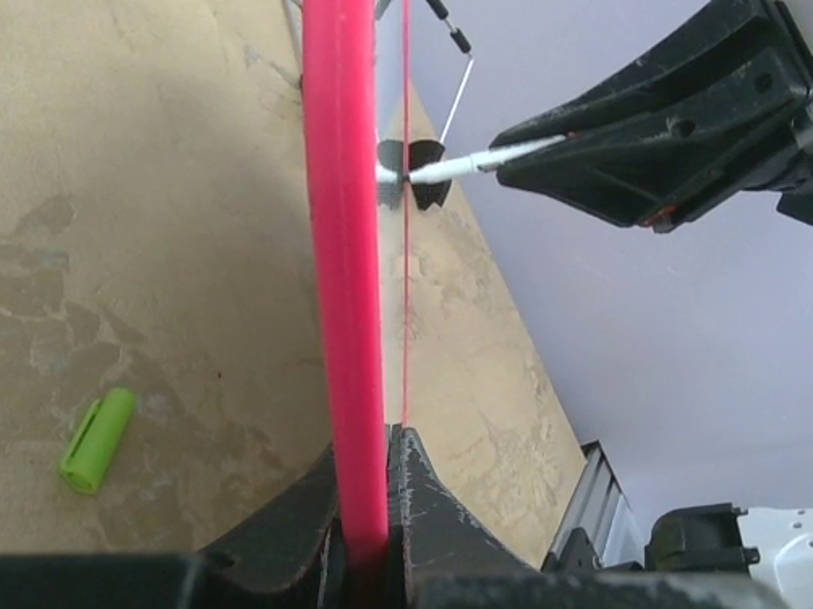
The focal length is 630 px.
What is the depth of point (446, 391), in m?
0.50
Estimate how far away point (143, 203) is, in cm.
30.5
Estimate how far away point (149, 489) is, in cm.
24.9
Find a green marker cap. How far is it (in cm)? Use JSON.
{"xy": [97, 439], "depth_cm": 23.0}
